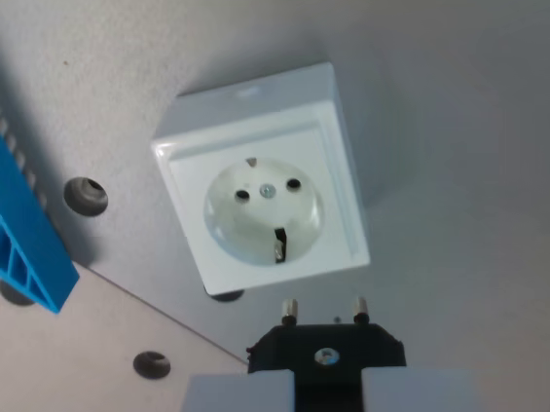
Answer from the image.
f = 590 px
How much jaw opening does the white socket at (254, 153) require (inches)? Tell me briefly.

The width across the white socket at (254, 153) works out to 2.4 in.

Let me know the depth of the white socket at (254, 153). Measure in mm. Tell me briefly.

Seen from the camera, the white socket at (254, 153) lies at a depth of 187 mm.

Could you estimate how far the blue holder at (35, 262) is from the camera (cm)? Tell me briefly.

The blue holder at (35, 262) has a depth from the camera of 23.4 cm.

